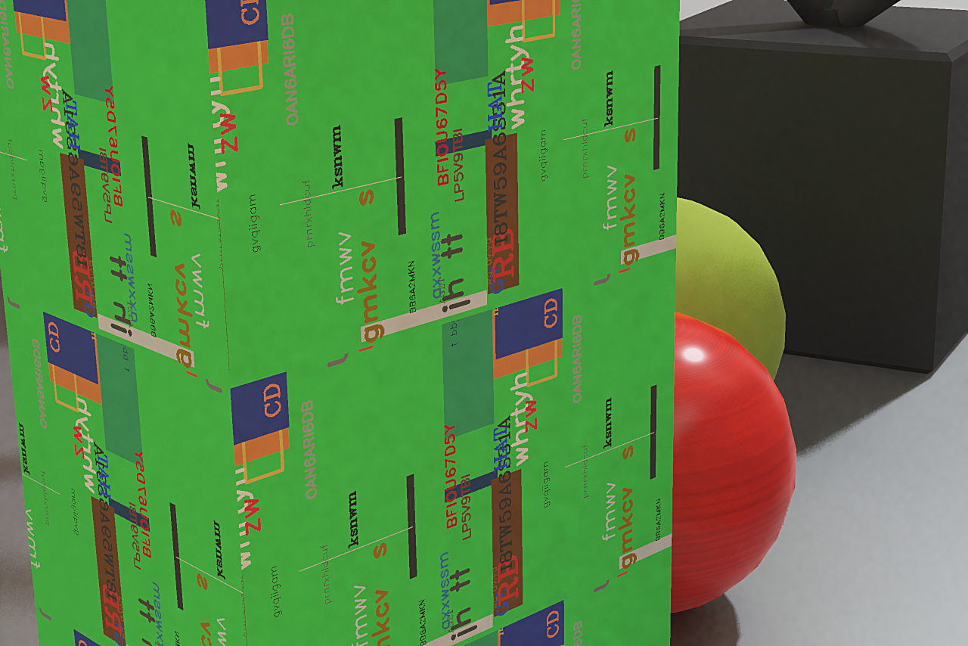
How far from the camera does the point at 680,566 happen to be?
0.360 meters

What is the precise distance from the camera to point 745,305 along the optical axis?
440 millimetres

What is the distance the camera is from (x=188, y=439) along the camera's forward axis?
0.256 meters

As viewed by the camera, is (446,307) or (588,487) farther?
(588,487)

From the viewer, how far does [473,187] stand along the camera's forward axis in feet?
0.880

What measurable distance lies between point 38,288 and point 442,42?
73 millimetres

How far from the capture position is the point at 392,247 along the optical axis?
0.853 ft

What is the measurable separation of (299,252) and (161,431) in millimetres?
35

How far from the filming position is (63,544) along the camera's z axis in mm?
292

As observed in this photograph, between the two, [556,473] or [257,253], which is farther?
[556,473]

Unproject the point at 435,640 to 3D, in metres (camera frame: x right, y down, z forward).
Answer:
(-0.007, 0.049, 0.284)

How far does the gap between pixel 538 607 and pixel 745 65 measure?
0.850 ft

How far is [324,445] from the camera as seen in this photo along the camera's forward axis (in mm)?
259

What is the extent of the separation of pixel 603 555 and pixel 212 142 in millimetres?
109

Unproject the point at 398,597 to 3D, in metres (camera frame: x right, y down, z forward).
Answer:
(-0.013, 0.041, 0.276)

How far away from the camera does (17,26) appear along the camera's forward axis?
0.871 feet

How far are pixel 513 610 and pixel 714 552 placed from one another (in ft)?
0.254

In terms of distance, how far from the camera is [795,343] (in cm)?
53.7

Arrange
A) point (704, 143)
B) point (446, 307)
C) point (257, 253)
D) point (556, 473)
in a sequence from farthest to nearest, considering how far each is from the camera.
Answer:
point (704, 143) → point (556, 473) → point (446, 307) → point (257, 253)

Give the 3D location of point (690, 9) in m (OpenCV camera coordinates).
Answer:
(0.130, -0.198, 1.169)

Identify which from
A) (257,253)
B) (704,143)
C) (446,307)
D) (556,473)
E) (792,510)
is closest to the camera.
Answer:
(257,253)

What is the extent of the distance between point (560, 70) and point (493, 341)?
42 millimetres

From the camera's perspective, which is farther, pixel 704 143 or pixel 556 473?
pixel 704 143
